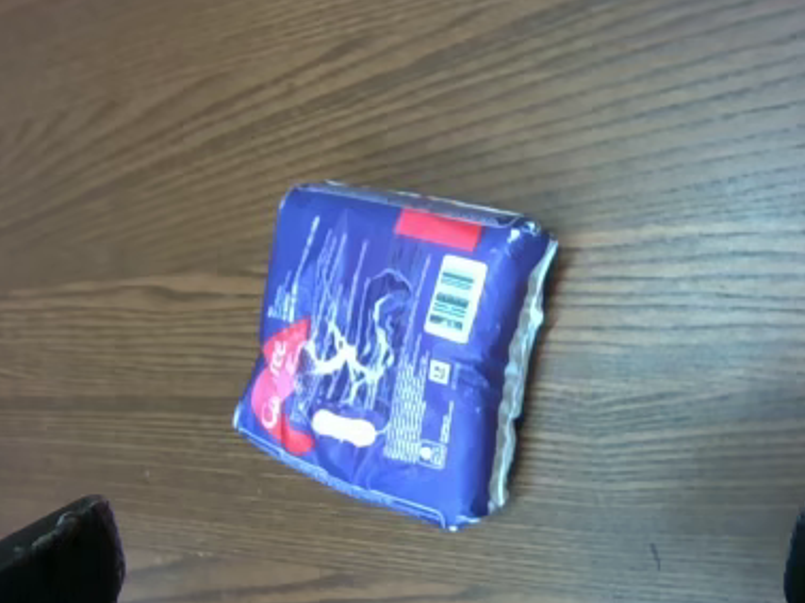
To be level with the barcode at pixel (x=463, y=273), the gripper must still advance 7 in.
